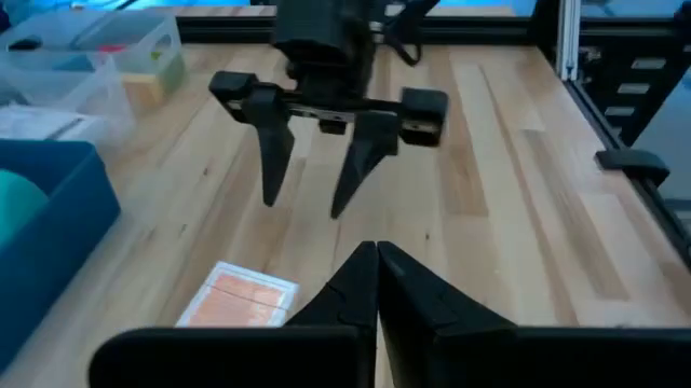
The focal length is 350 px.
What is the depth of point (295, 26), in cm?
21.2
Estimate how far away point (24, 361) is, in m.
0.235
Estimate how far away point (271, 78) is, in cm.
50.3
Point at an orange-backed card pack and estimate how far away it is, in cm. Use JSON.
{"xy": [243, 298], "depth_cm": 24.2}
